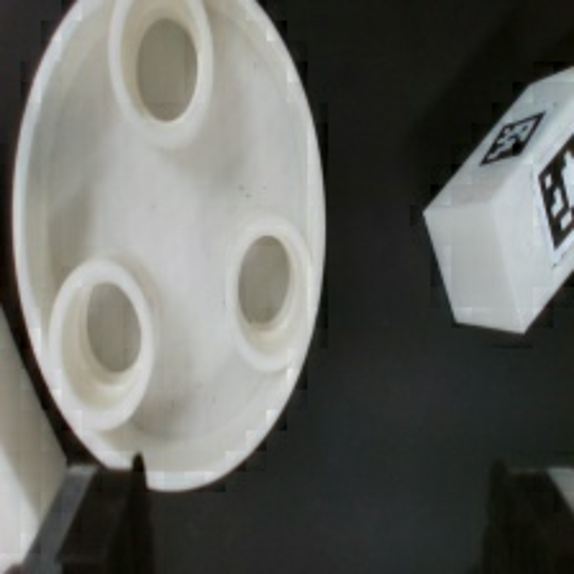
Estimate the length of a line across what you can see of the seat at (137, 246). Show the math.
Physical size ≈ 10.0 cm
Endpoints: (14, 246), (324, 246)
Size in the image = 324 - 14 = 310 px
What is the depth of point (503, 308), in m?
0.17
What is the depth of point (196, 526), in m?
0.18
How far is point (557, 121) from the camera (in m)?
0.16
